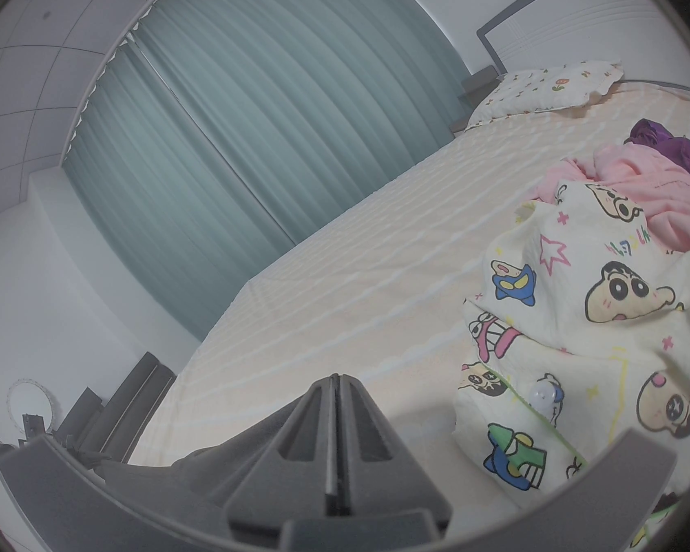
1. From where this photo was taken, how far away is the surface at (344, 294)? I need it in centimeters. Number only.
39.3
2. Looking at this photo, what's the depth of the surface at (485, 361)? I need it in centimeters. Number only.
13.0
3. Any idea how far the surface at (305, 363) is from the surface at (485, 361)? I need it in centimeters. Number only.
24.3
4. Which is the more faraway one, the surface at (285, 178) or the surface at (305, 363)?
surface at (285, 178)
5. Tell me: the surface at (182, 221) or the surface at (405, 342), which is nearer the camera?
surface at (405, 342)
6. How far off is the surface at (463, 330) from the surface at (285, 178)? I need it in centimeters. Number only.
139.2
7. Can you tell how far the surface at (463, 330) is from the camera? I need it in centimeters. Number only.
19.2
